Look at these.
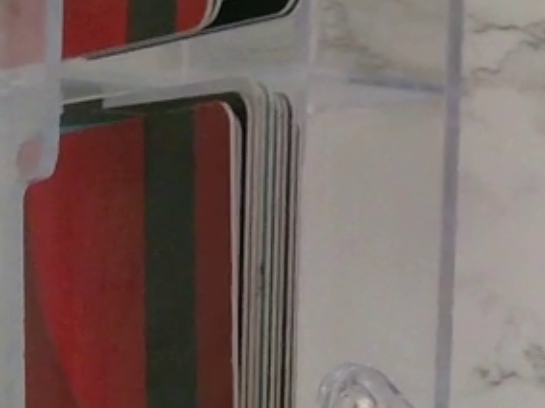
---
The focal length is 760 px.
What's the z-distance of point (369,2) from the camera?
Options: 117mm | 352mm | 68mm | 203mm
203mm
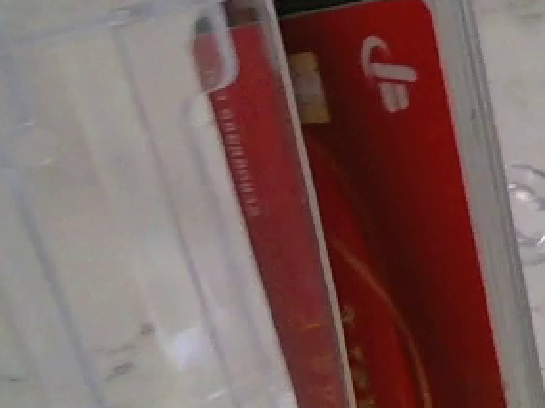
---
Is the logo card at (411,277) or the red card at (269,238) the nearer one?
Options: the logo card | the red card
the logo card
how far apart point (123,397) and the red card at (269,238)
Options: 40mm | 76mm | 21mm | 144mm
76mm
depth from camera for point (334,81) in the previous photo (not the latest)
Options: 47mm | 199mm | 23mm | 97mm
199mm
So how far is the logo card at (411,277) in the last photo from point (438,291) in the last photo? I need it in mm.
5mm
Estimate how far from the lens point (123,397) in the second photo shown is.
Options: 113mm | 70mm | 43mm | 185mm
185mm
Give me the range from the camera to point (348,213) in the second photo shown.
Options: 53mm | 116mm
116mm
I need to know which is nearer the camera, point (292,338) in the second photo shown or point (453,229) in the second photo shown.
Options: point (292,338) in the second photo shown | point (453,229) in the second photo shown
point (453,229) in the second photo shown
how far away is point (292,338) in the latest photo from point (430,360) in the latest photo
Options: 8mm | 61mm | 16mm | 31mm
31mm
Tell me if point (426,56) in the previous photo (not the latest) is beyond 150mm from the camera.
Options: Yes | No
Yes
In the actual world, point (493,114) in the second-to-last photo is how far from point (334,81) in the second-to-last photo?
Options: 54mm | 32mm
54mm
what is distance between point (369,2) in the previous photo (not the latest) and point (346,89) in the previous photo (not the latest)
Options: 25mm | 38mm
25mm
